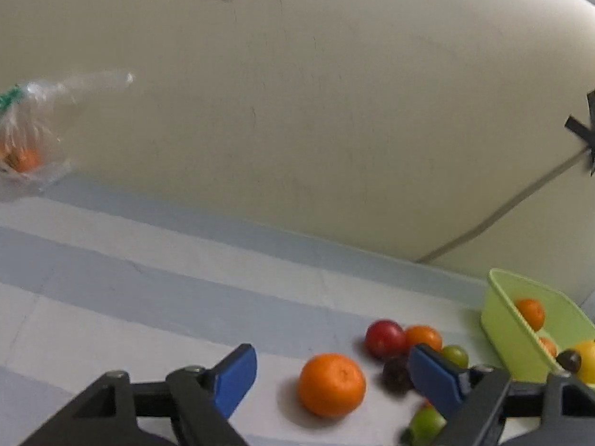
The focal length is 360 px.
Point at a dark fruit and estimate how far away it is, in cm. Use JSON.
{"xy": [396, 374], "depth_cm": 23.2}
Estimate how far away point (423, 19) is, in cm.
27.8
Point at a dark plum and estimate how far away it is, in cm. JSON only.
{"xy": [570, 360], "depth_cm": 25.6}
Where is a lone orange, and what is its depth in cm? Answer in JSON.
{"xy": [332, 385], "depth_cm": 18.7}
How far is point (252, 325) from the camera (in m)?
0.242
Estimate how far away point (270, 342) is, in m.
0.235
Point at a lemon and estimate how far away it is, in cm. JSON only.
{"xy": [594, 363], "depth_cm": 27.5}
